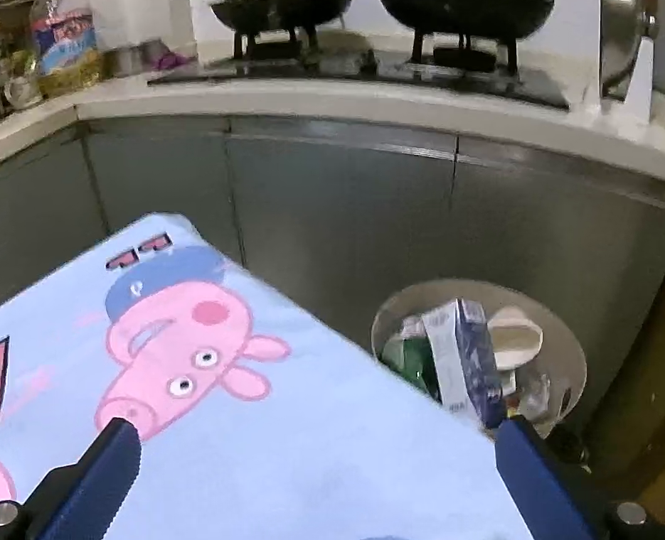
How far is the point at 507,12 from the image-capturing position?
567 millimetres

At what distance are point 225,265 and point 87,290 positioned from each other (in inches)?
6.08

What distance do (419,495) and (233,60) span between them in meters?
0.905

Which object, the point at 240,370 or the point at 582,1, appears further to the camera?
the point at 582,1

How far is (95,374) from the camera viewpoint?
32.0cm

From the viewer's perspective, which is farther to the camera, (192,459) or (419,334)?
(419,334)

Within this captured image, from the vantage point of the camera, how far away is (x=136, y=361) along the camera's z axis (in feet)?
1.096

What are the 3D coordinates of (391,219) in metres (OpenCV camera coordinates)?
(0.092, -0.080, 0.676)

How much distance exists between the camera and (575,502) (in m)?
0.069

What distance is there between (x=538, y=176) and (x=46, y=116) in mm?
893

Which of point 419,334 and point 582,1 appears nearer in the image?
point 419,334

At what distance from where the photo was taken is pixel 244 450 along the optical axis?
10.77 inches

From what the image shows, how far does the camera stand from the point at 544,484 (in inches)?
3.19

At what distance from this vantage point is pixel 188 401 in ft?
0.998

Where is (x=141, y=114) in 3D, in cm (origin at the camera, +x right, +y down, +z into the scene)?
(-35.4, -29.8, 72.9)

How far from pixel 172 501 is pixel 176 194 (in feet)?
2.220

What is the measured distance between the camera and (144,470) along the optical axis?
0.838ft
